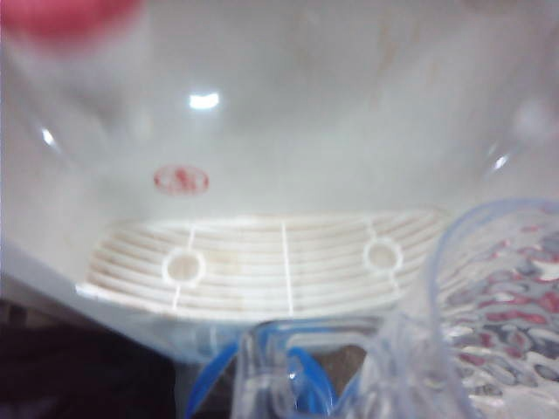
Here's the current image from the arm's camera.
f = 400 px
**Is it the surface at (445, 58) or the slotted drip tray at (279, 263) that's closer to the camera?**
surface at (445, 58)

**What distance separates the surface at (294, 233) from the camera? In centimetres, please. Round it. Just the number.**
24

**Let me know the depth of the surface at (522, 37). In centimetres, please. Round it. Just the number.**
13

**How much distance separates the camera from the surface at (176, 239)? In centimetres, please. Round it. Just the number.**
24

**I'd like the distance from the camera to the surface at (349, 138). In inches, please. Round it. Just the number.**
7

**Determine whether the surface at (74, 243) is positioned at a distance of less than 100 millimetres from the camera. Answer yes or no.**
No.

